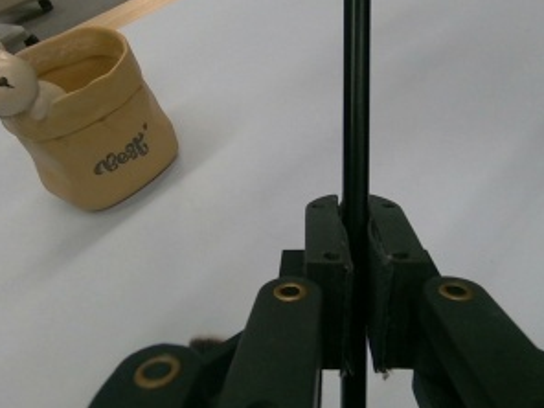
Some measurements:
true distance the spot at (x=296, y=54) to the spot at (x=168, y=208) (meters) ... 0.168
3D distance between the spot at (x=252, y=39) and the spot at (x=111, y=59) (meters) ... 0.140
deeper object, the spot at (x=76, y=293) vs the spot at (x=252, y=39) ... spot at (x=252, y=39)
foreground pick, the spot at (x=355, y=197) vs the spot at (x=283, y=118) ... spot at (x=355, y=197)
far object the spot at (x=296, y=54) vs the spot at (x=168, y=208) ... spot at (x=296, y=54)
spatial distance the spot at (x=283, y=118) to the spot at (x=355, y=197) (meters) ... 0.199
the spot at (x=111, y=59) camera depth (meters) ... 0.251
